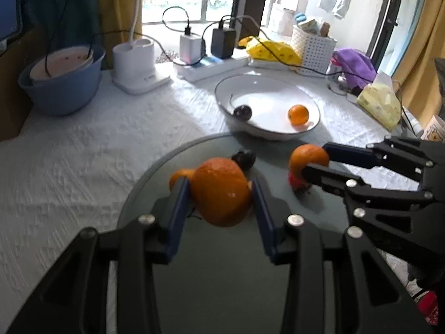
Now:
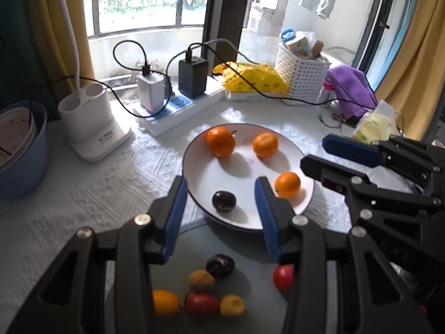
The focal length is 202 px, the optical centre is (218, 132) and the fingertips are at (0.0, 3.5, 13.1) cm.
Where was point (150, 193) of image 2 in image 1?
[186, 114]
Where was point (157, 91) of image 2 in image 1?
[196, 45]
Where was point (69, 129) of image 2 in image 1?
[119, 68]
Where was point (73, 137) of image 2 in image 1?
[121, 75]
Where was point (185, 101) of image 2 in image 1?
[216, 60]
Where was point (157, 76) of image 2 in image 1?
[196, 36]
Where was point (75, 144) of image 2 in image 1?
[123, 80]
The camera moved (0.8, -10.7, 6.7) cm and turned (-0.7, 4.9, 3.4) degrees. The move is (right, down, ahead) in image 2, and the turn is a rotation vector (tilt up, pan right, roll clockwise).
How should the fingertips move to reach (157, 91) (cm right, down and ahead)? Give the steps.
Match in image 1: (196, 45)
Lens distortion: too large to triangulate
Estimated depth ≈ 30.0 cm
Right of the camera ≈ -9.6 cm
Down from the camera ≈ -6.4 cm
Offset = (right, down, depth) - fingertips = (-9.6, -6.4, 30.0) - (0.0, 3.5, 13.1) = (-9.6, -9.9, 16.9) cm
Would the fingertips close on that exact spot? no
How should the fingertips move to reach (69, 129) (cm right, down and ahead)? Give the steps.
Match in image 1: (119, 68)
Lens distortion: too large to triangulate
Estimated depth ≈ 24.6 cm
Right of the camera ≈ -22.7 cm
Down from the camera ≈ -0.4 cm
Offset = (right, down, depth) - fingertips = (-22.7, -0.4, 24.6) - (0.0, 3.5, 13.1) = (-22.7, -3.9, 11.5) cm
Would the fingertips close on that exact spot? no
